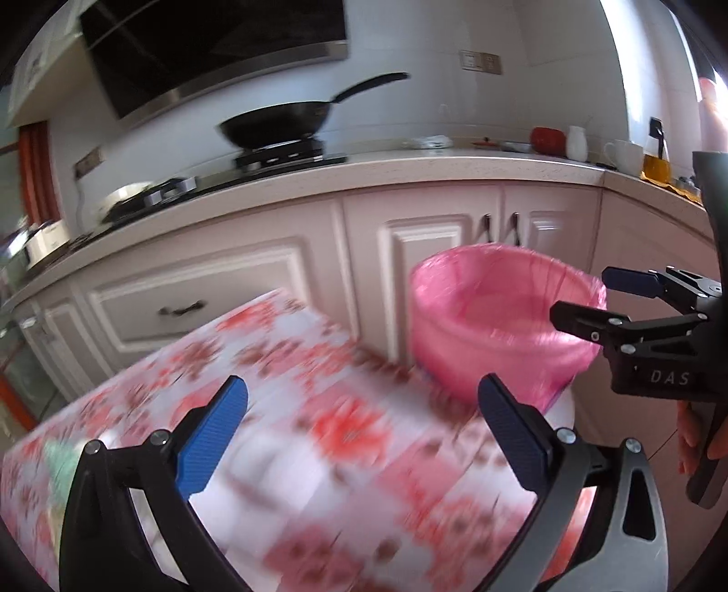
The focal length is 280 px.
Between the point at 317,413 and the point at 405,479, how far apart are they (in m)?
0.11

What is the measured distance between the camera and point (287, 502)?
0.595ft

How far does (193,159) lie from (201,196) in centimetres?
67.7

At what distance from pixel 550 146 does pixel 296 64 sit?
87.6 centimetres

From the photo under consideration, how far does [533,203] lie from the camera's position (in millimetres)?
455

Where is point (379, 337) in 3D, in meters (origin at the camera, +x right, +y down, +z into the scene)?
(0.036, 0.080, 0.591)

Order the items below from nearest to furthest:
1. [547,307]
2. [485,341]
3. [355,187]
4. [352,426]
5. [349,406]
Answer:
[485,341]
[352,426]
[349,406]
[547,307]
[355,187]

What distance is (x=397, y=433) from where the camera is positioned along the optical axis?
0.23m

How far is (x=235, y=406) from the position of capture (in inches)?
4.04

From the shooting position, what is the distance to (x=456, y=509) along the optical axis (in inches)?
6.39

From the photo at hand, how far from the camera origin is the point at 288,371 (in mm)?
319

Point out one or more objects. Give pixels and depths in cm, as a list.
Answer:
- black pan (282, 123): 51.9 cm
- floral tablecloth (291, 392): 29.1 cm

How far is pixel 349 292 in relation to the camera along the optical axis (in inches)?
20.83

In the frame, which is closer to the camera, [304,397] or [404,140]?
[304,397]

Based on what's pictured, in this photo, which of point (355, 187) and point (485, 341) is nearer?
point (485, 341)

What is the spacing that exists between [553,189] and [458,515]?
0.57 m

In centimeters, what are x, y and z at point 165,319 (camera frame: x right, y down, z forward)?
(-44.9, 4.5, 52.6)

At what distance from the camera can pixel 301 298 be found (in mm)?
527
